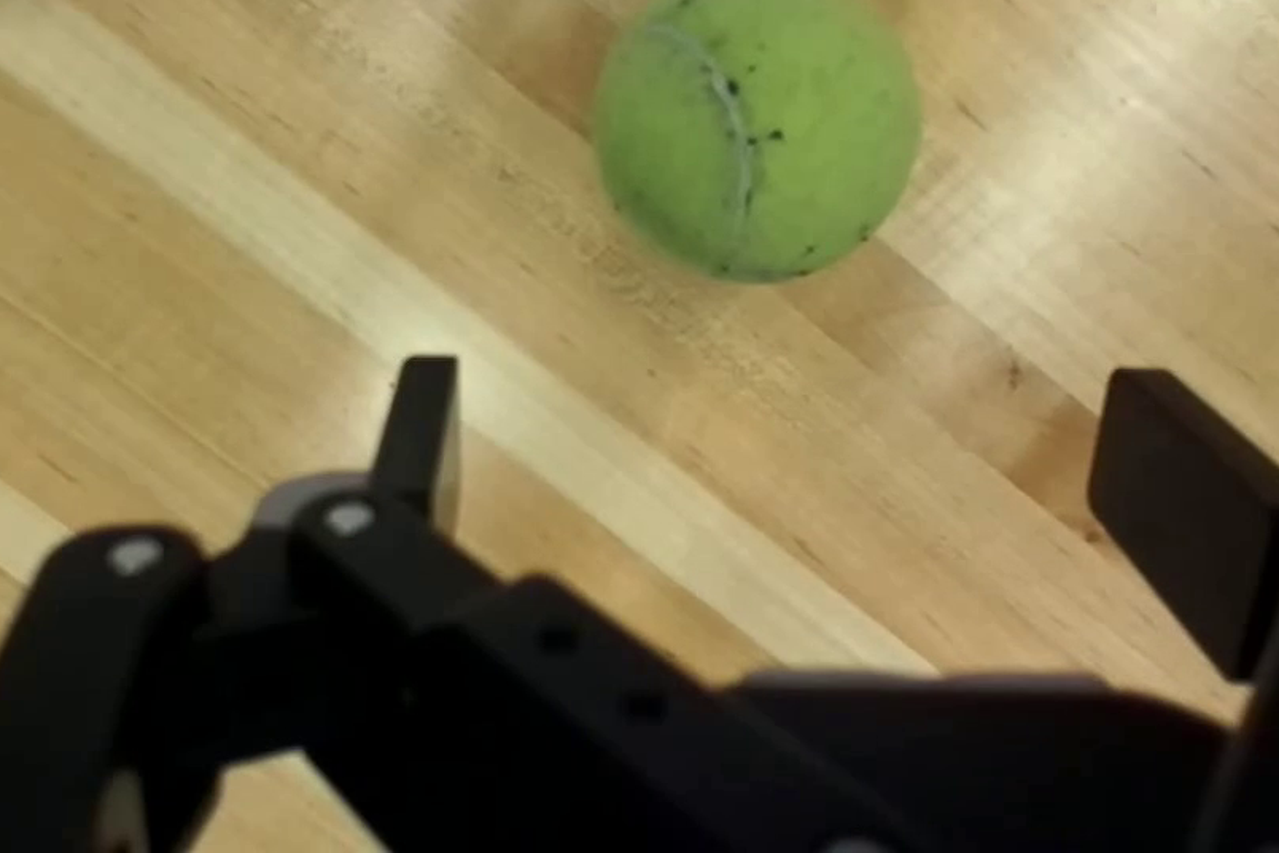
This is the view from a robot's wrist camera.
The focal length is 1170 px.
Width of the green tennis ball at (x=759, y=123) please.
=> 6.0 cm
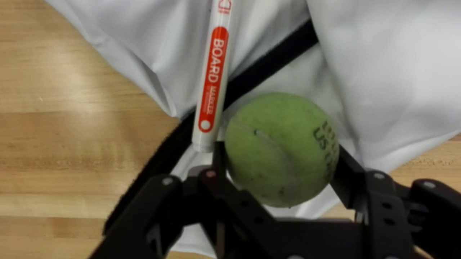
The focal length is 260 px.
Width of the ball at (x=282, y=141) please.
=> 5.7 cm
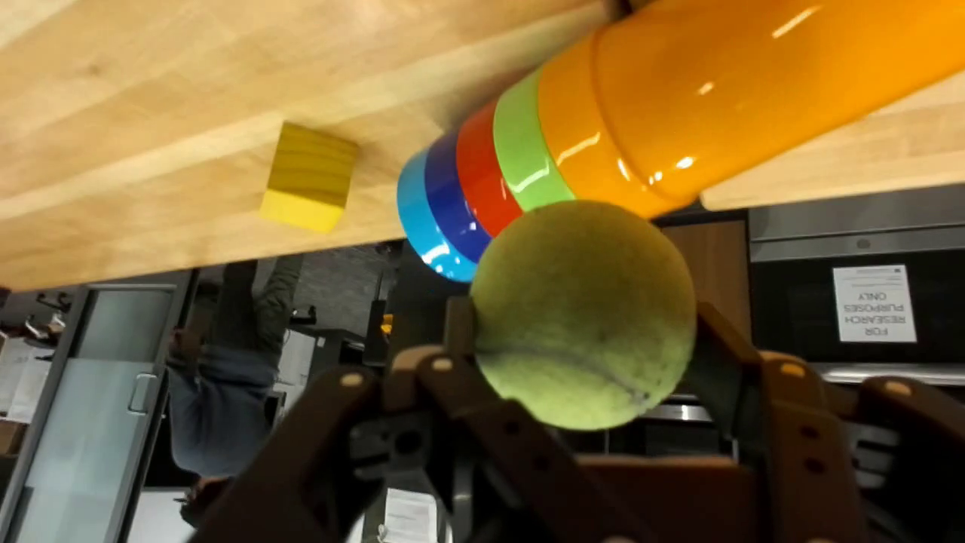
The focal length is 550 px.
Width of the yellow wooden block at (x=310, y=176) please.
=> 5.0 cm
